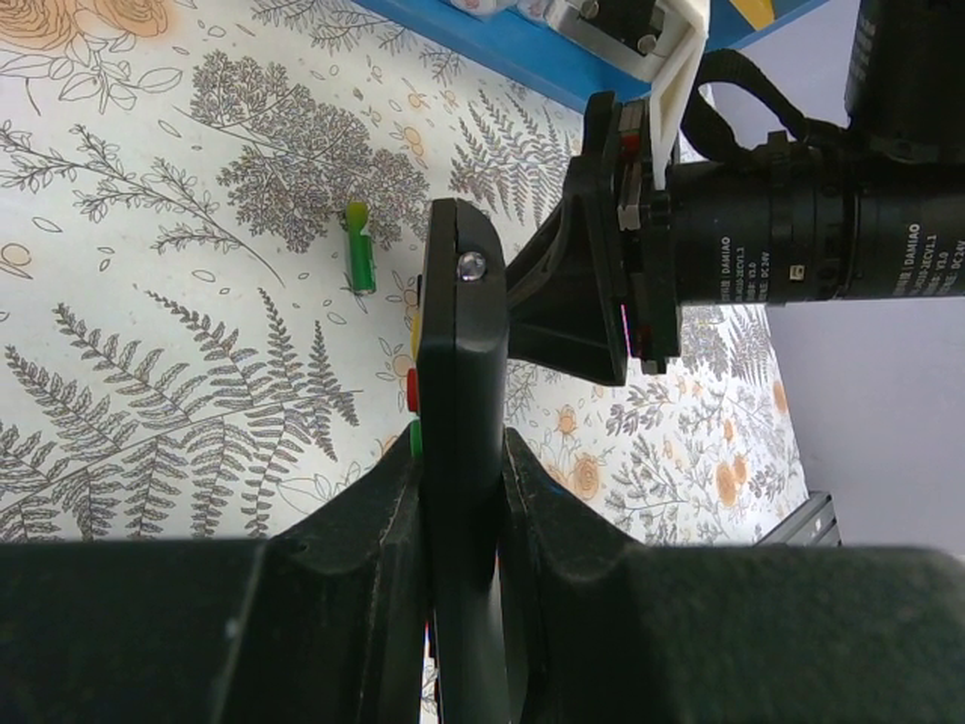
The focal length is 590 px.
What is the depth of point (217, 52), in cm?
24.9
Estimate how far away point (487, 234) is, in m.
0.103
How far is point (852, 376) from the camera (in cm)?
69.9
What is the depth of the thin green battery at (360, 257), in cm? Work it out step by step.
Actual size ~ 4.5 cm
Opposite edges: (356, 202), (364, 295)
Size in pixels = sqrt((364 - 356)**2 + (295 - 202)**2) = 93 px
Distance = focal length * actual size / size in pixels = 590 * 4.5 / 93 = 28.5 cm
